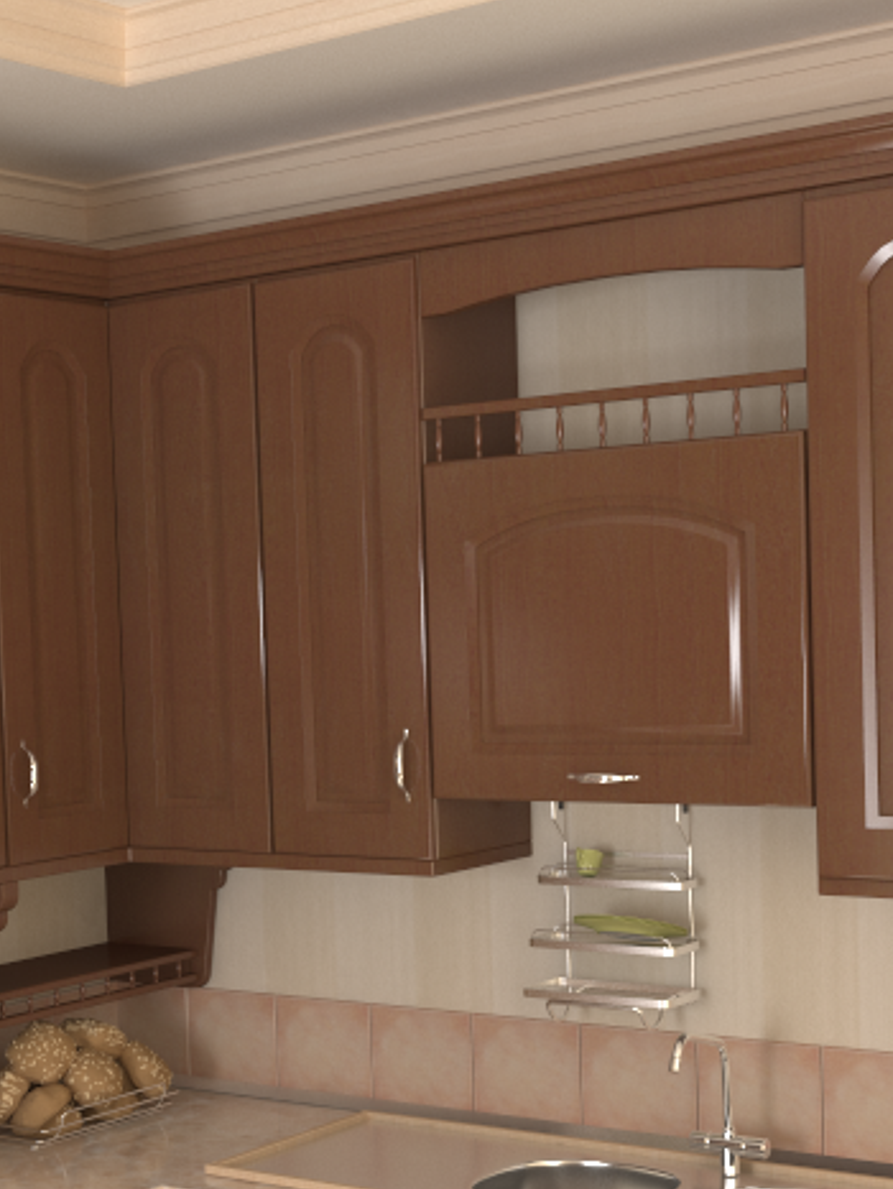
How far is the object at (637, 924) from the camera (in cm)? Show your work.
Endpoints: (575, 917), (686, 933)
Actual size ≈ 17.3 cm
Size in pixels = sqrt((686 - 575)^2 + (933 - 917)^2) = 112 px
Focal length ≈ 2260 px
Distance from the camera = focal length * actual size / size in pixels = 2260 * 17.3 / 112 = 349.1 cm
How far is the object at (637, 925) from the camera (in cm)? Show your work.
Endpoints: (575, 918), (686, 933)
Actual size ≈ 17.3 cm
Size in pixels = sqrt((686 - 575)^2 + (933 - 918)^2) = 112 px
Distance from the camera = focal length * actual size / size in pixels = 2260 * 17.3 / 112 = 349.1 cm
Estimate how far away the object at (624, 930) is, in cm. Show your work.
Endpoints: (573, 922), (687, 932)
Actual size ≈ 17.7 cm
Size in pixels = sqrt((687 - 573)^2 + (932 - 922)^2) = 114 px
Distance from the camera = focal length * actual size / size in pixels = 2260 * 17.7 / 114 = 350.9 cm
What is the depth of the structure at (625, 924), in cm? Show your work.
Endpoints: (550, 802), (550, 1013)
Actual size ≈ 33.0 cm
Size in pixels = 1013 - 802 = 211 px
Distance from the camera = focal length * actual size / size in pixels = 2260 * 33.0 / 211 = 353.5 cm
